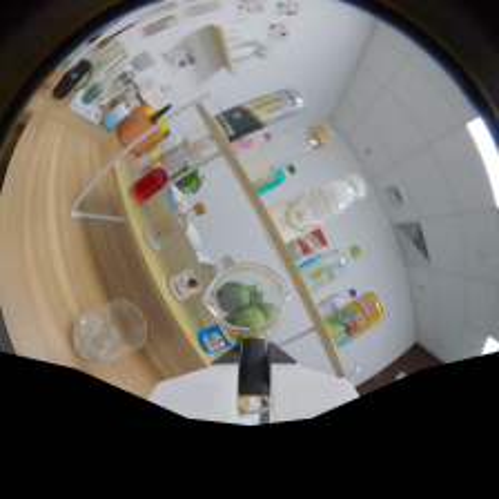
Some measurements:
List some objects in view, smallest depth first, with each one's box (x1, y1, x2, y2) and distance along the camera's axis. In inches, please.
clear glass cup: [74, 299, 147, 363], 8.4 in
wooden shelf: [196, 105, 345, 376], 8.7 in
clear glass bottle: [258, 125, 332, 167], 9.3 in
clear glass bottle: [301, 245, 361, 292], 9.5 in
blue snack package: [198, 323, 232, 354], 9.9 in
clear glass bottle: [169, 256, 234, 301], 9.9 in
clear glass bottle: [145, 203, 205, 252], 9.9 in
red bottle: [129, 167, 169, 205], 10.1 in
wooden shelf: [114, 163, 225, 365], 11.0 in
clear glass bottle: [316, 287, 356, 319], 13.2 in

